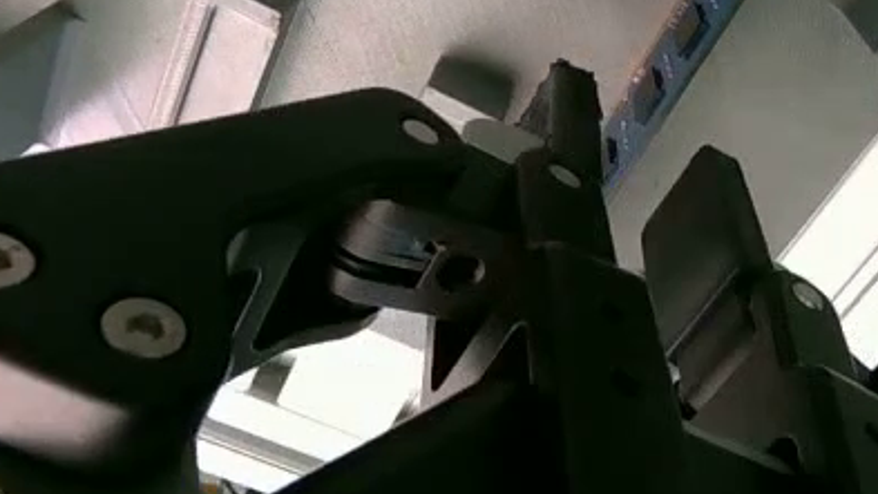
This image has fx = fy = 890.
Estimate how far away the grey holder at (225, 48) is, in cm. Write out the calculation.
True size ≈ 1.8 cm
Endpoints: (179, 33), (270, 63)
Size in the image = √((270 − 179)² + (63 − 33)²) = 96 px
Depth = focal length × true size ÷ size in the image = 890 × 1.8 ÷ 96 = 16.7 cm
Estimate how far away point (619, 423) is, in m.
0.081
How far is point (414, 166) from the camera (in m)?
0.109
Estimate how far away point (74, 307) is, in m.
0.070
